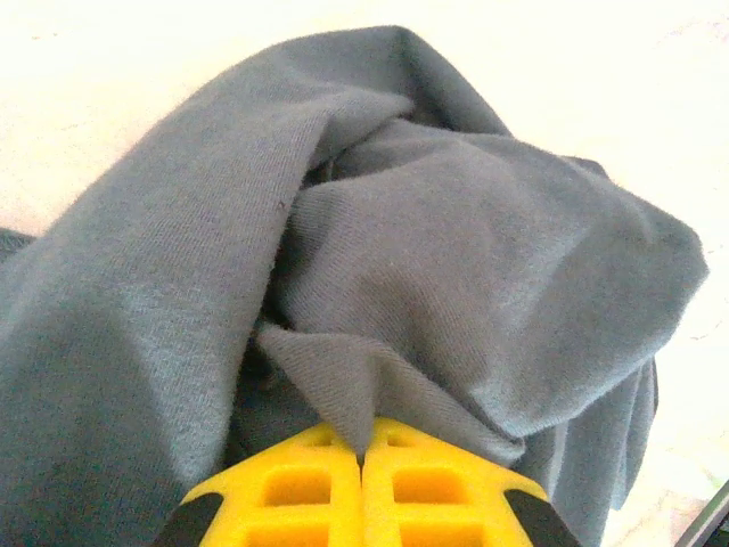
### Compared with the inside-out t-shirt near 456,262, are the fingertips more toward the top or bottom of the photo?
bottom

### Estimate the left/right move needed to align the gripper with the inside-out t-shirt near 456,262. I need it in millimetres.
right 19 millimetres

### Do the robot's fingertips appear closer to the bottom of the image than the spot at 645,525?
no

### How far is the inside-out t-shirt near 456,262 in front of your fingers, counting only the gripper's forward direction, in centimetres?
1.4 centimetres

